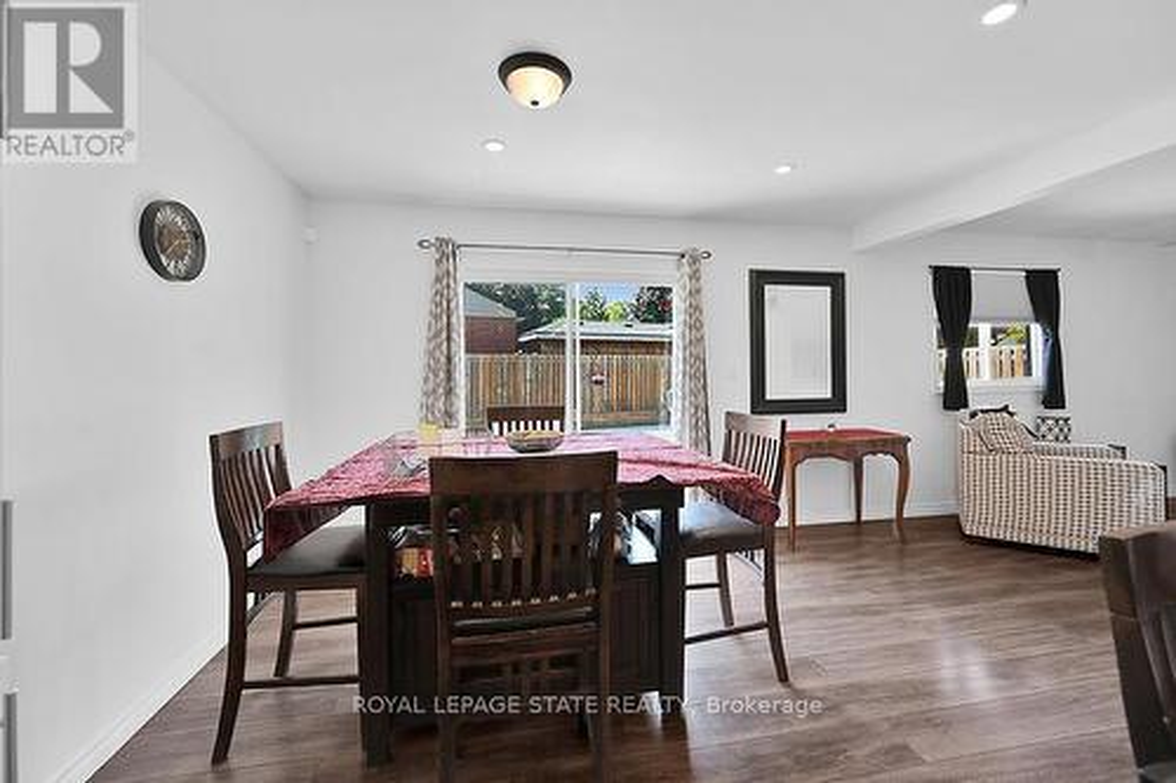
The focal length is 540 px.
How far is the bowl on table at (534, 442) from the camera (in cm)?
214.5
